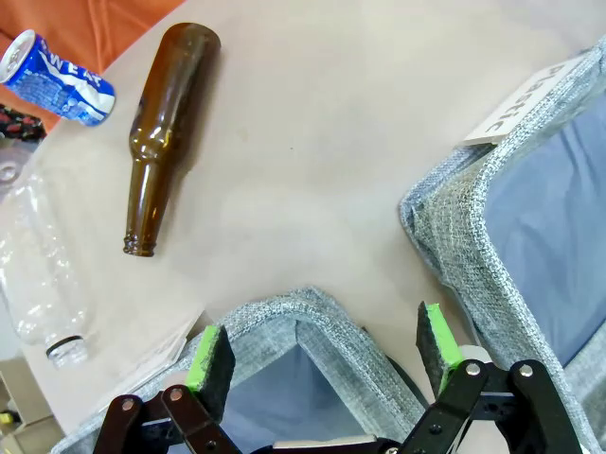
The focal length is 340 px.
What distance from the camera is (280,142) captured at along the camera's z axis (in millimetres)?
268

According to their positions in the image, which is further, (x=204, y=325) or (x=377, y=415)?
(x=204, y=325)

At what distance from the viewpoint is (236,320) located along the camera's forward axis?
7.62 inches

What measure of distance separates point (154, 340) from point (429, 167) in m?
0.269

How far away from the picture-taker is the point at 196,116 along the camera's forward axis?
0.282 meters

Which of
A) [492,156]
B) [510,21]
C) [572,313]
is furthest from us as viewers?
[510,21]

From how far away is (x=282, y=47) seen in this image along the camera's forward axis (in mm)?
276

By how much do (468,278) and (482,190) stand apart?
0.156 ft

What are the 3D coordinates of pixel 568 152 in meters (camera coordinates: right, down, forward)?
(0.222, -0.067, 0.221)

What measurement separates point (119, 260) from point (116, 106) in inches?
6.28

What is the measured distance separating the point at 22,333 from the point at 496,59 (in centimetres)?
58.7

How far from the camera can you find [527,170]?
0.743 ft

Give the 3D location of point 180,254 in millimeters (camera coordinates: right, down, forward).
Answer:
(-103, 19, 273)

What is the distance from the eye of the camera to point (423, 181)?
9.57 inches

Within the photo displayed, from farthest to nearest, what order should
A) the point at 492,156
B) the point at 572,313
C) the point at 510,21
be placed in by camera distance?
the point at 510,21
the point at 572,313
the point at 492,156

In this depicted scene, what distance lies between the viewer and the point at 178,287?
0.890 ft

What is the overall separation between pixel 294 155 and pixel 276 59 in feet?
0.311

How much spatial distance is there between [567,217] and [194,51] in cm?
33.3

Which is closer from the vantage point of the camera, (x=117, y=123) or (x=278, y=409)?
(x=278, y=409)

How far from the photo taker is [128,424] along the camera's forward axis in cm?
7.9

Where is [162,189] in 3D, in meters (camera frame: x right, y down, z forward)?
(-0.113, -0.034, 0.257)

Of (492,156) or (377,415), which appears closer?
(492,156)

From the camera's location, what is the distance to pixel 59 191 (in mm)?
306
